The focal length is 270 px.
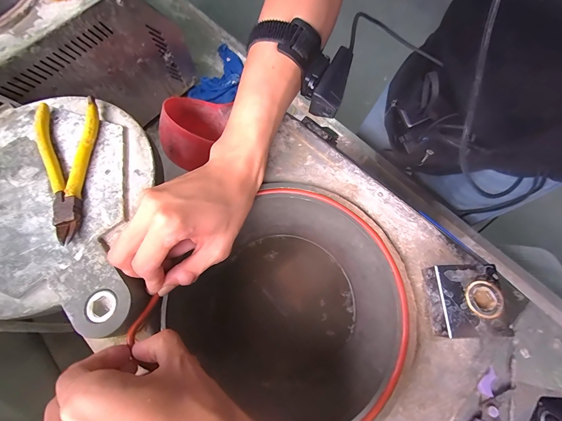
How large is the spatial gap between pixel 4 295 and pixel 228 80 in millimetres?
525

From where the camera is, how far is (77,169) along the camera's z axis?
24.7 cm

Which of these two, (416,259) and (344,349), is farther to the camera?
(344,349)

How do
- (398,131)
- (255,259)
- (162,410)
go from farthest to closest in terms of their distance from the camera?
1. (398,131)
2. (255,259)
3. (162,410)

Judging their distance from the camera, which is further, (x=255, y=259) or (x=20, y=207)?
(x=255, y=259)

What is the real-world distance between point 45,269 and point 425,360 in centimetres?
32.3

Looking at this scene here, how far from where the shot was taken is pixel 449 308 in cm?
18.9

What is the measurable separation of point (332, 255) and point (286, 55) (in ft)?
0.80

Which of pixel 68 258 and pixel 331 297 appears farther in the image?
pixel 331 297

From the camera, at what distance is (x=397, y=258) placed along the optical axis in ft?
0.81

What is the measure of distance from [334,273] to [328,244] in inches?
1.83

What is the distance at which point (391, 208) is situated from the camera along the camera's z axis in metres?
0.27

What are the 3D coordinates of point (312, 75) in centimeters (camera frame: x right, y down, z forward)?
(3.2, -13.6, 27.3)

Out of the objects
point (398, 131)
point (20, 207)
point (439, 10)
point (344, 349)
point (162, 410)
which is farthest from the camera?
point (439, 10)

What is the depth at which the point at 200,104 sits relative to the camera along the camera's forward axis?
528 millimetres

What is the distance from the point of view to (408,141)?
496 mm

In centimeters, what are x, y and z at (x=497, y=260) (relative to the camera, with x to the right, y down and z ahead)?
(38.0, 8.9, 47.9)

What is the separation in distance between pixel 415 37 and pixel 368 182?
180.0cm

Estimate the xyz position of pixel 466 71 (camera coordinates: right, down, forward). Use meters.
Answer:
(0.243, -0.182, 0.357)

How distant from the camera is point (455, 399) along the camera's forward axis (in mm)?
215

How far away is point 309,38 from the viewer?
252mm

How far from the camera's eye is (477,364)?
0.22 metres

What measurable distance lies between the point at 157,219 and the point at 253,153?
0.324ft
